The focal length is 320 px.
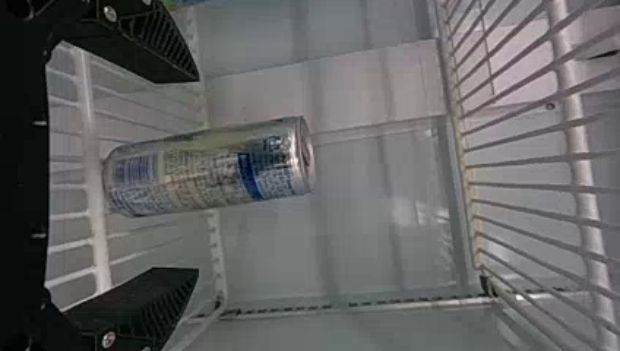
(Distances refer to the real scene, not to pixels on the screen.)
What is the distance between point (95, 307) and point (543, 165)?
0.396 metres

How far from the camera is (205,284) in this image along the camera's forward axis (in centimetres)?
34.5

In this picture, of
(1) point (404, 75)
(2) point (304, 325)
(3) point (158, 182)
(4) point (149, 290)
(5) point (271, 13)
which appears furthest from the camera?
(5) point (271, 13)

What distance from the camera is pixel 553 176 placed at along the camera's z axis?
13.12 inches

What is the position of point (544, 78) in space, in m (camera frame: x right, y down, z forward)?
(0.233, -0.097, 0.319)

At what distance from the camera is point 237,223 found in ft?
1.235

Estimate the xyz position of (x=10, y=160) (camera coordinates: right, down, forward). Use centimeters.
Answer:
(-7.2, -0.3, 7.5)

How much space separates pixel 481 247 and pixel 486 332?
0.091m

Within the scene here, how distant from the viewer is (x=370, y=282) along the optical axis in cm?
35.8

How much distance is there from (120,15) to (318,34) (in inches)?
11.52

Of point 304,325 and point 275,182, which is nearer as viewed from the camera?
point 275,182

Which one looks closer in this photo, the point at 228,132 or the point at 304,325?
the point at 228,132

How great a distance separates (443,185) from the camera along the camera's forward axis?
1.154 feet

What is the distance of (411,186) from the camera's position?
1.169ft

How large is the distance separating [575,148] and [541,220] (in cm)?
21.2

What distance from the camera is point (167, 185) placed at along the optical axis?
0.197 meters

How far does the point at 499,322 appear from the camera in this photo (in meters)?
0.269

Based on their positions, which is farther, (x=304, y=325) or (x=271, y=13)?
(x=271, y=13)

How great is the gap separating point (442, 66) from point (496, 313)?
0.816 feet

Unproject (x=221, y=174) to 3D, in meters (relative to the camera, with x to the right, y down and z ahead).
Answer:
(-0.056, 0.000, 0.192)

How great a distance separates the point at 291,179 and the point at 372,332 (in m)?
0.172

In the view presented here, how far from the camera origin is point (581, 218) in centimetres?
16.4

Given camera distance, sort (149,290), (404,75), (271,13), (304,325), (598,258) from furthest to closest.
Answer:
(271,13) → (404,75) → (304,325) → (598,258) → (149,290)
